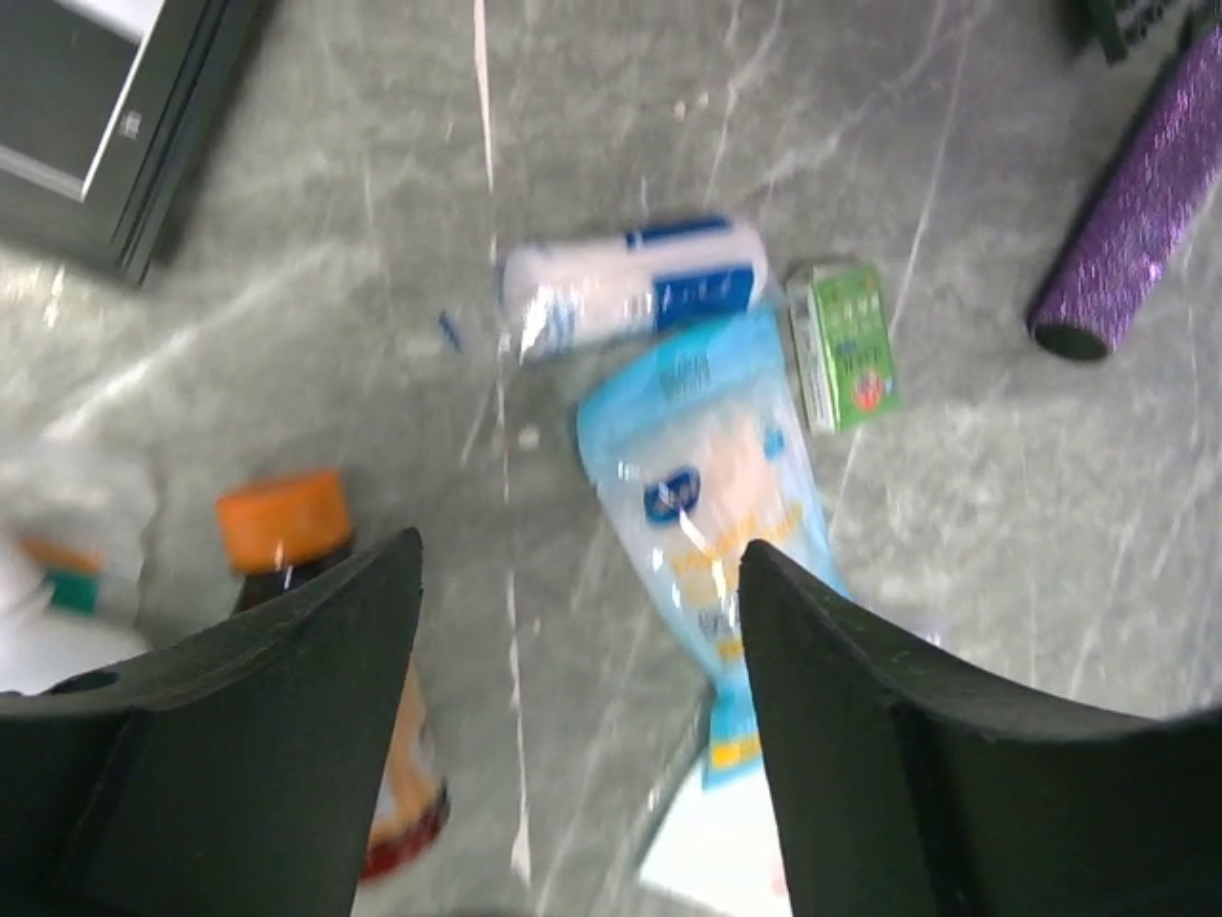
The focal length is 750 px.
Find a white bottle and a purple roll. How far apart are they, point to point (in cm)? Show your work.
White bottle: pixel (48, 644), depth: about 15.2 cm
Purple roll: pixel (1114, 262), depth: about 33.5 cm
Offset in the image plane: about 36.8 cm
Depth offset = 33.5 - 15.2 = 18.3 cm
Distance = sqrt(offset in the image plane^2 + depth offset^2) = sqrt(36.8^2 + 18.3^2) = 41.1 cm
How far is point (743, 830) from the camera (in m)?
0.298
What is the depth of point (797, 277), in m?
0.273
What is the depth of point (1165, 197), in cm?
34.3
